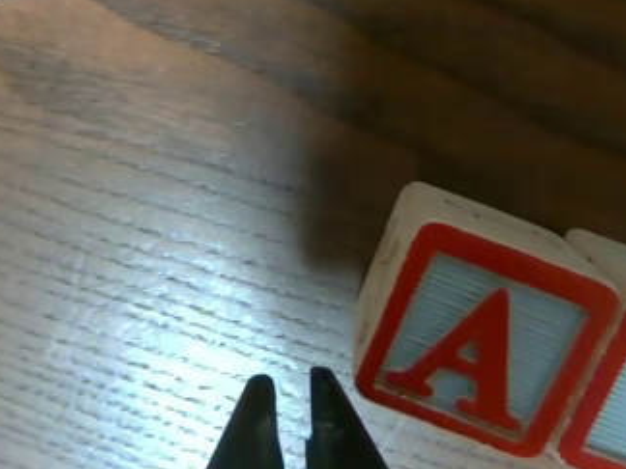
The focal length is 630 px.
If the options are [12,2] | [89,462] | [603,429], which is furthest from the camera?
[89,462]

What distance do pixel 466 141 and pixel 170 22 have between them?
0.189 feet

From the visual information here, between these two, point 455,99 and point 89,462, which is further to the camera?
point 89,462

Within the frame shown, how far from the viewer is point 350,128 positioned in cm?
11.4

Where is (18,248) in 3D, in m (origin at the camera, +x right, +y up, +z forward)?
(-0.060, -0.003, 0.125)

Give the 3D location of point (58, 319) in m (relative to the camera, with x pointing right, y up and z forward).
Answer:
(-0.053, -0.018, 0.128)

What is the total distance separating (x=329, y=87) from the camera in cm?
11.2

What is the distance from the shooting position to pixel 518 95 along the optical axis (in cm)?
11.0

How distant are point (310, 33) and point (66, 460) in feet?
0.34

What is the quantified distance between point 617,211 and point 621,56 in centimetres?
2.7

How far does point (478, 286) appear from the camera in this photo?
0.291 ft

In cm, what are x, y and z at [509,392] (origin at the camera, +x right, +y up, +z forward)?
(2.8, -2.2, 9.2)

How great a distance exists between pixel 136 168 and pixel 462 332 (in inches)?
2.65

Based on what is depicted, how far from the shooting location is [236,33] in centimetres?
11.1

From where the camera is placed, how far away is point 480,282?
0.09 meters

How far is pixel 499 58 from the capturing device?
0.11 metres

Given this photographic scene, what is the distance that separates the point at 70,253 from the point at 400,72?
73mm

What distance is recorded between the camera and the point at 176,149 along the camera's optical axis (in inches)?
4.61

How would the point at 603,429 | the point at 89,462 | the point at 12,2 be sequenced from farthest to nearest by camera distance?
the point at 89,462 → the point at 12,2 → the point at 603,429

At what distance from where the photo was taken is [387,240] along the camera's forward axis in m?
0.11

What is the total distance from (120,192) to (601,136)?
8.9cm

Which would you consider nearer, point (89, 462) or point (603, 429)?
point (603, 429)
